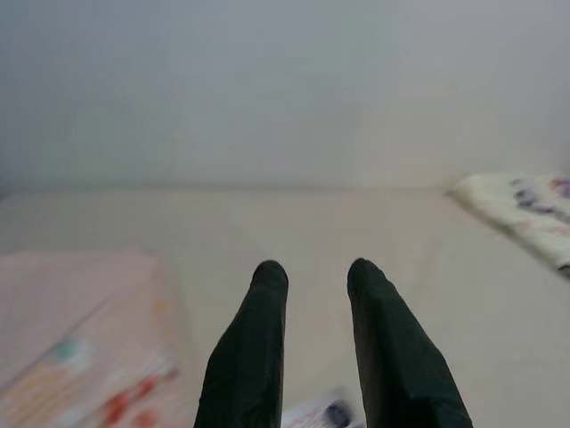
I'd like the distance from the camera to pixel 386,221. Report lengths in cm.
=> 96.4
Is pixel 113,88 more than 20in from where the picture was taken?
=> yes
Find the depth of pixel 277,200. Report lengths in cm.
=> 95.4
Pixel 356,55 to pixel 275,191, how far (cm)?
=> 39.5
